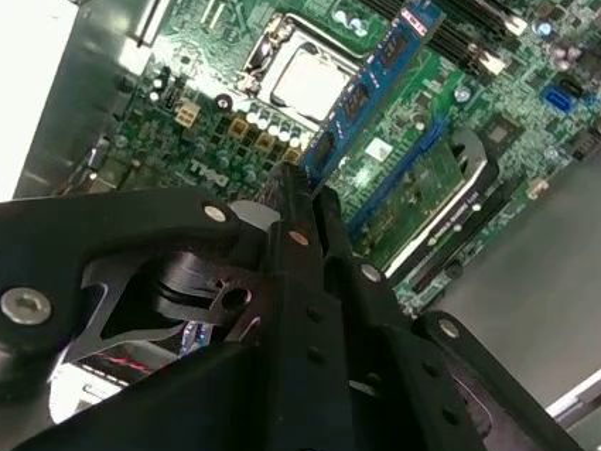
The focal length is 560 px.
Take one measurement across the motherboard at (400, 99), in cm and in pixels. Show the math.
Physical size ≈ 24.8 cm
Edges: (167, 8), (566, 165)
Size in the image = √((566 - 167)² + (165 - 8)²) = 429 px
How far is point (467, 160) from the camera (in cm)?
28.0
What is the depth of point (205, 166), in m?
0.36
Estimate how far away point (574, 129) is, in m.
0.32
